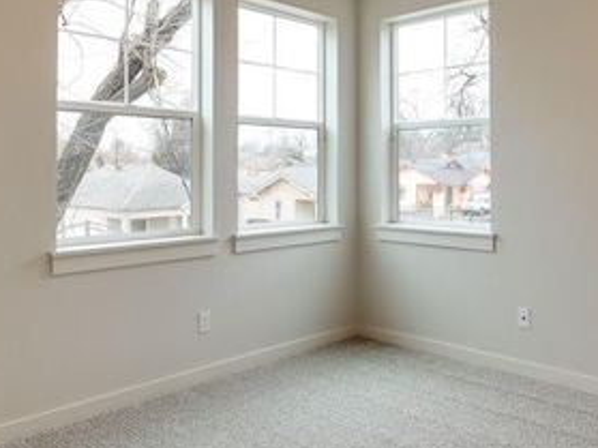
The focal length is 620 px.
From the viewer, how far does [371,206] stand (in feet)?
13.8

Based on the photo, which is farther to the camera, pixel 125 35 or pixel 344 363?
pixel 344 363

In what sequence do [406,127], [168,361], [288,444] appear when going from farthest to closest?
[406,127]
[168,361]
[288,444]

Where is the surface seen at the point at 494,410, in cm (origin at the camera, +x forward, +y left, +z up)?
(301, -95, -89)

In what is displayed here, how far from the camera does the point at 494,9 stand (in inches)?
134

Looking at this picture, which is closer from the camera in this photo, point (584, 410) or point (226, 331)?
point (584, 410)

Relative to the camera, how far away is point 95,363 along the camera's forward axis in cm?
311

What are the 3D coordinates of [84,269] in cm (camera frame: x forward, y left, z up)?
(301, 99, -20)

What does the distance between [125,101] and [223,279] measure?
3.68ft

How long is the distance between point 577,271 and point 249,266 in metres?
1.83

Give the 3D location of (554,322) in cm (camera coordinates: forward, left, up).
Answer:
(332, -140, -53)

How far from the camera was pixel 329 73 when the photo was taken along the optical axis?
412cm

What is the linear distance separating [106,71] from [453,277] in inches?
90.8

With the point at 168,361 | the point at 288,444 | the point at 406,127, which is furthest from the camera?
the point at 406,127

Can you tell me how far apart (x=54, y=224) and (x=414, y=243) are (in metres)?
2.13

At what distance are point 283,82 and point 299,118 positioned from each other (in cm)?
26

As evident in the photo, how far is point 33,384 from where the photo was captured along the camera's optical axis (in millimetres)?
2917

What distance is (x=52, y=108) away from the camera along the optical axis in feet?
9.36

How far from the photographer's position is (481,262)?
3.61 m

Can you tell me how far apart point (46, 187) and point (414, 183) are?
226cm

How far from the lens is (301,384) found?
3.44 metres

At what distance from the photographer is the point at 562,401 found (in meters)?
3.09

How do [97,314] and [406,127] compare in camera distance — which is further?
[406,127]
